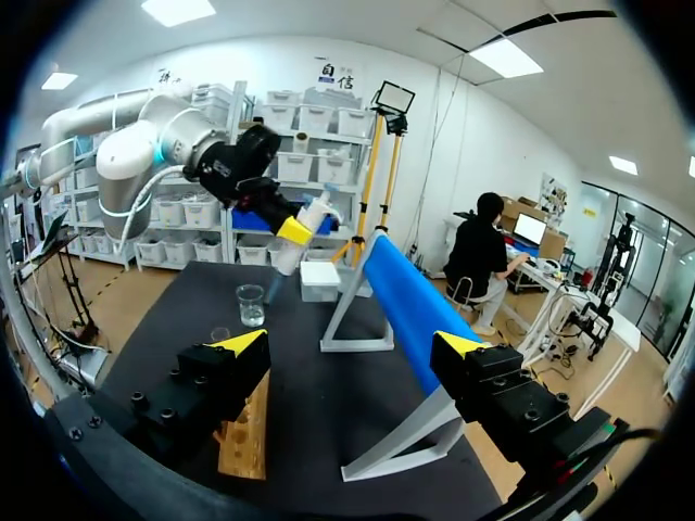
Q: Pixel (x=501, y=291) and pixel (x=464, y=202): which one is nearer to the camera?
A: pixel (x=501, y=291)
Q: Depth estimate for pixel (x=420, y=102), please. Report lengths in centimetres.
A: 211
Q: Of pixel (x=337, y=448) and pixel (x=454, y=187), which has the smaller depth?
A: pixel (x=337, y=448)
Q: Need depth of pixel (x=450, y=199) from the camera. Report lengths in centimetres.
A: 263
